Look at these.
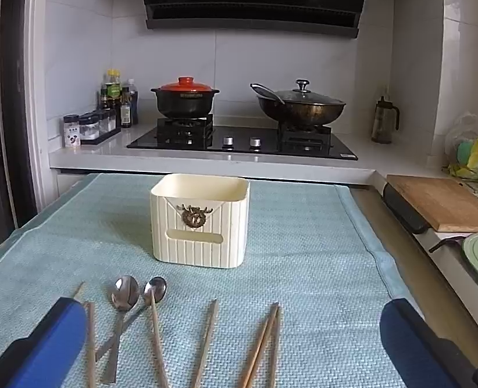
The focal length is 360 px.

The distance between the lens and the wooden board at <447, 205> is 70 cm.
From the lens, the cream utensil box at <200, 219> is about 58 cm away.
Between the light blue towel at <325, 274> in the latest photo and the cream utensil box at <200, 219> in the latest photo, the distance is 23 cm.
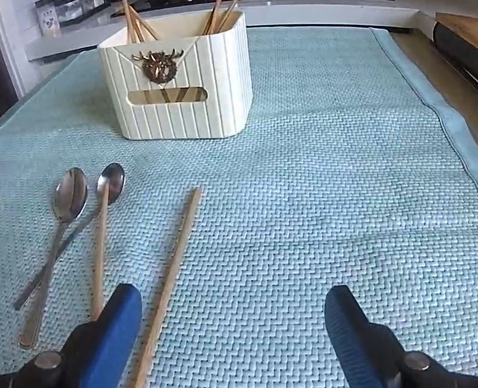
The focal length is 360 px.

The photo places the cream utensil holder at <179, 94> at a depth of 38 cm.
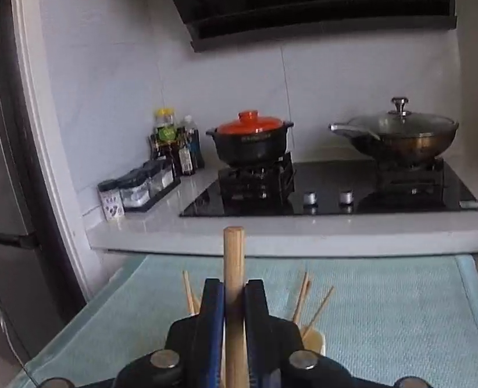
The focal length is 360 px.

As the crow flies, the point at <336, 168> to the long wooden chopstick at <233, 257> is 103 cm.
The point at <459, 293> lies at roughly 54 cm from the camera.
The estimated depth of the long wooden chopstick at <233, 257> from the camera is 12 cm.
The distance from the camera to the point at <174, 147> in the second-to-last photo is 41 cm.
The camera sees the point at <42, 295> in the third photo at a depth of 101 cm.
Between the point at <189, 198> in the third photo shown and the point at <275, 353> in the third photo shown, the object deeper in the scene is the point at <189, 198> in the third photo shown.
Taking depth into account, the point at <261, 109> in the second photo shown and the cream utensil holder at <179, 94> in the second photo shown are 13 cm apart.
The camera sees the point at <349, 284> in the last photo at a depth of 63 cm.
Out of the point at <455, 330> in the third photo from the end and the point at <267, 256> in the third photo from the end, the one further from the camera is the point at <267, 256> in the third photo from the end.
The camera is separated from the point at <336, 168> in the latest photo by 110 cm.
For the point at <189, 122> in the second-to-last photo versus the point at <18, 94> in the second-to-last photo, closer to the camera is the point at <189, 122> in the second-to-last photo.
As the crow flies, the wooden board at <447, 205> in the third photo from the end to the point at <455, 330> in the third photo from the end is 34 cm.
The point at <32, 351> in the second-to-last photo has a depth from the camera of 22 cm.
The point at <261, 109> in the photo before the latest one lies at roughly 47 cm from the camera.
